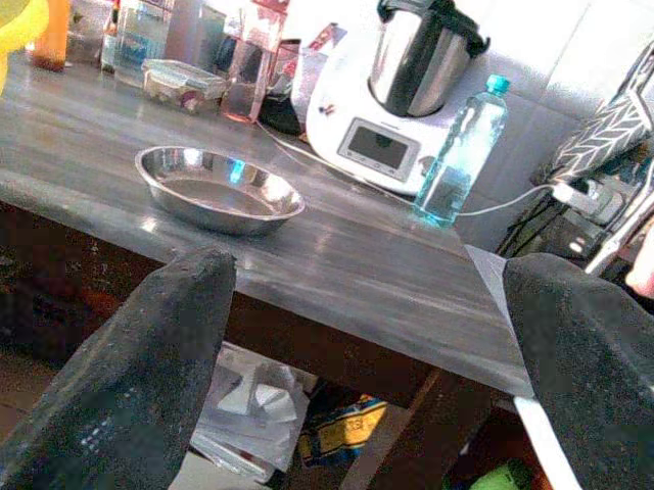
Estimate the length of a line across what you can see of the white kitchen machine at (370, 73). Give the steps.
Actual span ≈ 21.9 cm
Edges: (331, 55), (442, 106)
Span in the image = sqrt((442 - 331)^2 + (106 - 55)^2) = 122 px
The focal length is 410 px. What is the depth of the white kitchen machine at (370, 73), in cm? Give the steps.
Depth = focal length * actual span / span in the image = 410 * 21.9 / 122 = 73.6 cm
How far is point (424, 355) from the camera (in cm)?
32.7
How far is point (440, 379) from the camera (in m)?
0.348
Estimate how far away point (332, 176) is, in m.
0.689
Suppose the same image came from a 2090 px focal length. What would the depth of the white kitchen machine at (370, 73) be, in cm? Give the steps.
Depth = focal length * actual span / span in the image = 2090 * 21.9 / 122 = 375.2 cm
